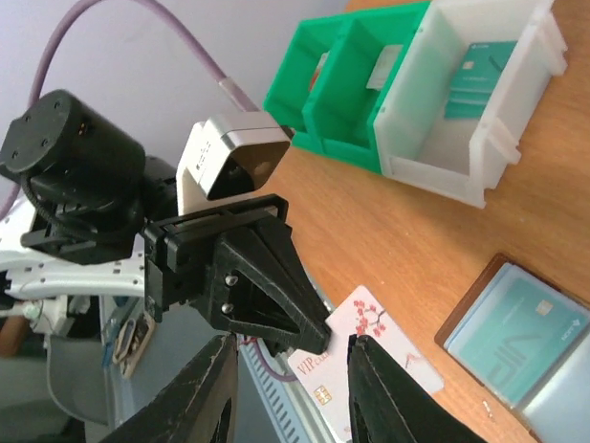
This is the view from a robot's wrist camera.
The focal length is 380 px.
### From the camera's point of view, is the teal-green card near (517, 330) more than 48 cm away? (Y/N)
N

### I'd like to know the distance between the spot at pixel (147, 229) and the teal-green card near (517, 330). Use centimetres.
I get 29.1 cm.

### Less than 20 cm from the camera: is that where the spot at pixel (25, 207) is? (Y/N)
N

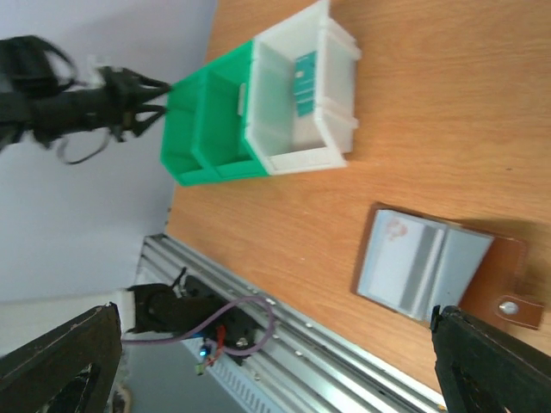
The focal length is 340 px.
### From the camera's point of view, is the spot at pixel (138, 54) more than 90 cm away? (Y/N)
N

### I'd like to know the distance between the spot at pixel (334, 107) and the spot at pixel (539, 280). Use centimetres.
I get 24.2 cm.

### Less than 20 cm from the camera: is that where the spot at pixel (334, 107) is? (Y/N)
N

